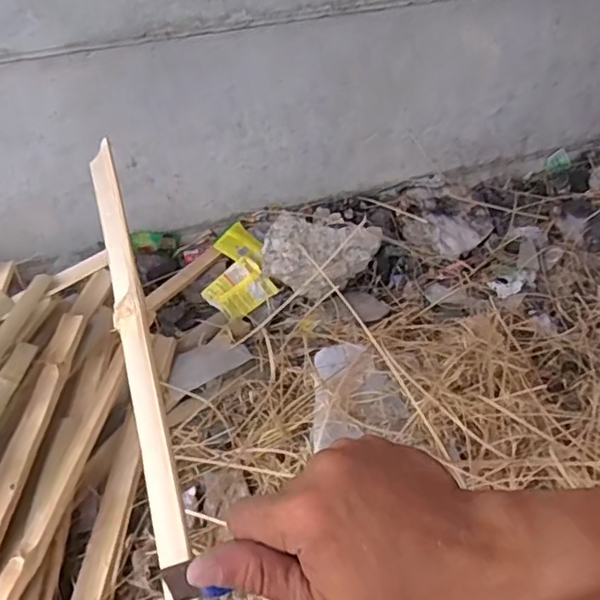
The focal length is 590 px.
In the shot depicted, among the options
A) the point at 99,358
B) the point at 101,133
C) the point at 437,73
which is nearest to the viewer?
the point at 99,358

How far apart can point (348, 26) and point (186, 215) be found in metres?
0.471

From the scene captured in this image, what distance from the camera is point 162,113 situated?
1.055 meters

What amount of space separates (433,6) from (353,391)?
0.721 m

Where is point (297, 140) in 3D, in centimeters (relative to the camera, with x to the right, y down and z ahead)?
(-0.6, -32.0, 118.1)

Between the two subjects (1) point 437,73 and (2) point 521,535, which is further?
(1) point 437,73

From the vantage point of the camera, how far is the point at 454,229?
1243mm

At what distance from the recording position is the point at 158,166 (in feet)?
3.663

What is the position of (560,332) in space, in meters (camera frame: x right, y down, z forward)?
(0.460, 0.058, 1.039)

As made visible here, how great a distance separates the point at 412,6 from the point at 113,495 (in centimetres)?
95.8

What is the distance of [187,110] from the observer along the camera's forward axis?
3.463 ft

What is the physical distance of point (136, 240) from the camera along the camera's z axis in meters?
1.210

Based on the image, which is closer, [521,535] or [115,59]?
[521,535]

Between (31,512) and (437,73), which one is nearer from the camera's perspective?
(31,512)

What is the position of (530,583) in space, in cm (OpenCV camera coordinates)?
(10.3, 12.6, 26.2)

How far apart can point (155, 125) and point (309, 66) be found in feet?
0.997

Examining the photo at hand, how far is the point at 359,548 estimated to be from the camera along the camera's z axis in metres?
0.259

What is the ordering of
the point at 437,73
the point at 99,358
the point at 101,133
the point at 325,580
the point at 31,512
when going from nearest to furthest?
the point at 325,580, the point at 31,512, the point at 99,358, the point at 101,133, the point at 437,73

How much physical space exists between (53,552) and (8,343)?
0.985ft

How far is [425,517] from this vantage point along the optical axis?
0.273 m

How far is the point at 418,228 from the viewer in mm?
1197

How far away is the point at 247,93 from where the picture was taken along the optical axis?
107.2 centimetres

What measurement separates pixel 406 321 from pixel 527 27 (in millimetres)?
651
